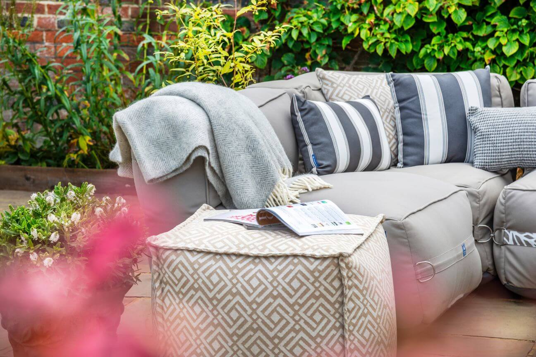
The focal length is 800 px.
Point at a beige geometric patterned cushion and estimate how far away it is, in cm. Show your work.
Position in the image: (360, 89)
Edges: (318, 68), (398, 137)
Apparent size = √((398 − 318)² + (137 − 68)²) = 106 px
Physical size ≈ 43.6 cm
Distance from the camera = focal length × physical size ÷ apparent size = 800 × 43.6 ÷ 106 = 329.1 cm
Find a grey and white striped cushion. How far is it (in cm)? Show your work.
Position in the image: (436, 115)
Edges: (401, 166), (467, 71)
Apparent size = √((467 − 401)² + (166 − 71)²) = 116 px
Physical size ≈ 47.1 cm
Distance from the camera = focal length × physical size ÷ apparent size = 800 × 47.1 ÷ 116 = 324.8 cm
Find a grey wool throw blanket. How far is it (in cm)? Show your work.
Position in the image: (213, 140)
Edges: (116, 113), (329, 186)
Apparent size = √((329 − 116)² + (186 − 113)²) = 225 px
Physical size ≈ 72.2 cm
Distance from the camera = focal length × physical size ÷ apparent size = 800 × 72.2 ÷ 225 = 256.7 cm
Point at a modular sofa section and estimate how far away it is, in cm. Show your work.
Position in the image: (416, 237)
Edges: (367, 173), (461, 297)
Apparent size = √((461 − 367)² + (297 − 173)²) = 156 px
Physical size ≈ 49.2 cm
Distance from the camera = focal length × physical size ÷ apparent size = 800 × 49.2 ÷ 156 = 252.3 cm
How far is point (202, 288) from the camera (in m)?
2.21
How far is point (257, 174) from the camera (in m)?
2.61
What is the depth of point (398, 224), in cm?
247.6
